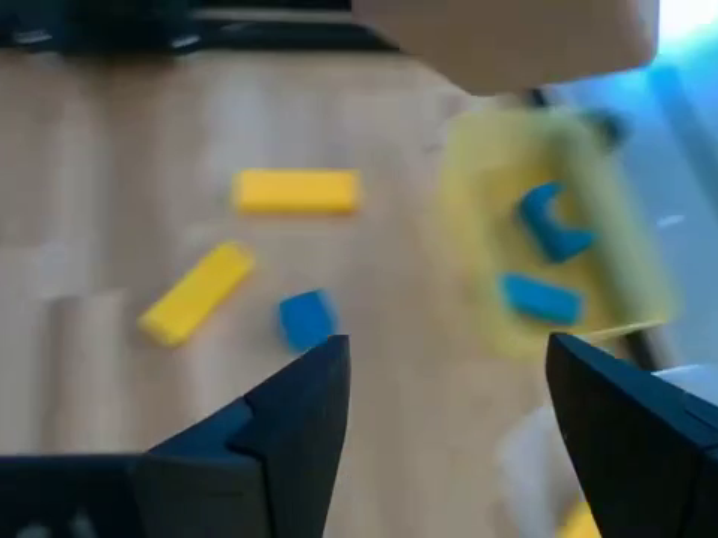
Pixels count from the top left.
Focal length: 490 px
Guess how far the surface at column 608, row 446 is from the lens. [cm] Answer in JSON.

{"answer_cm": 7.6}

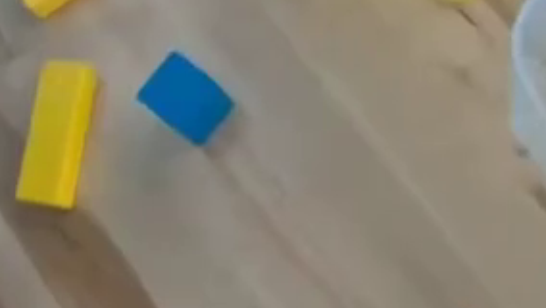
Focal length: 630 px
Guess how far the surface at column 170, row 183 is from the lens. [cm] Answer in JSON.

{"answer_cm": 33.0}

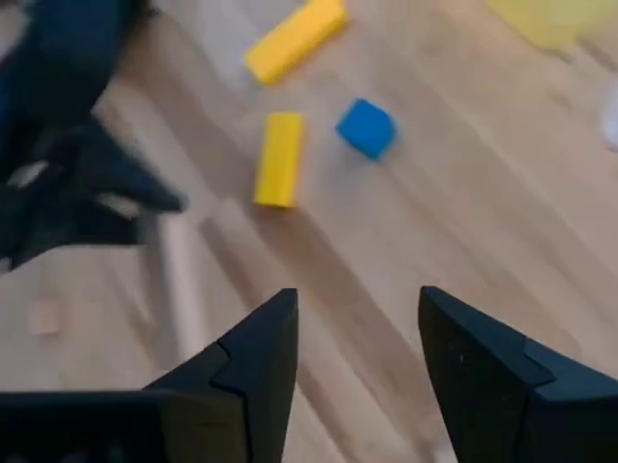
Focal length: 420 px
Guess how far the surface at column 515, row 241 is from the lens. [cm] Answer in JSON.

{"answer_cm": 28.1}

